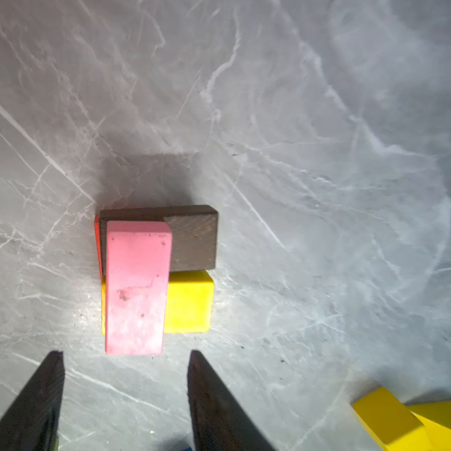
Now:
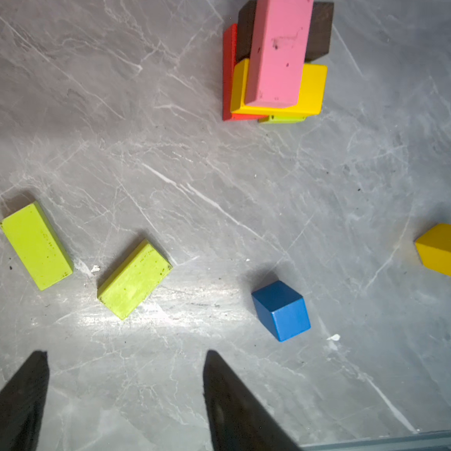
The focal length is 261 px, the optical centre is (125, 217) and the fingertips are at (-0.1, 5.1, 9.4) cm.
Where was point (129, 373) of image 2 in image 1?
out of view
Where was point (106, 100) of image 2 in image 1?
out of view
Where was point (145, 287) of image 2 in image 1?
out of view
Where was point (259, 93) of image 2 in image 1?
[110, 347]
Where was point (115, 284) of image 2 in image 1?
out of view
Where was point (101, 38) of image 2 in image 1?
out of view
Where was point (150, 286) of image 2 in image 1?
out of view
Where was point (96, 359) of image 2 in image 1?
out of view
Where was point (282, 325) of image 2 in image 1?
out of view
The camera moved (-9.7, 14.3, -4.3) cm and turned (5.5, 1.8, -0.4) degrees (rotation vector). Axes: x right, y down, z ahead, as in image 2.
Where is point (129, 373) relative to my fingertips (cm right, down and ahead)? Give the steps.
Match in image 1: out of view, so can't triangulate
Depth by eye ≈ 24.6 cm
Right of the camera ≈ 0.4 cm
Down from the camera ≈ 13.7 cm
From the fingertips = (right, down, depth) - fingertips = (0.4, 13.7, 24.6) - (-0.1, 5.1, 9.4) = (0.5, 8.6, 15.2) cm
Would the fingertips close on that exact spot? no
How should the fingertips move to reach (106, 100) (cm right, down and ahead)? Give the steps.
Match in image 1: out of view, so can't triangulate
Depth by eye ≈ 19.8 cm
Right of the camera ≈ -1.4 cm
Down from the camera ≈ -8.3 cm
From the fingertips = (right, down, depth) - fingertips = (-1.4, -8.3, 19.8) - (-0.1, 5.1, 9.4) = (-1.3, -13.4, 10.4) cm
Would the fingertips close on that exact spot? no
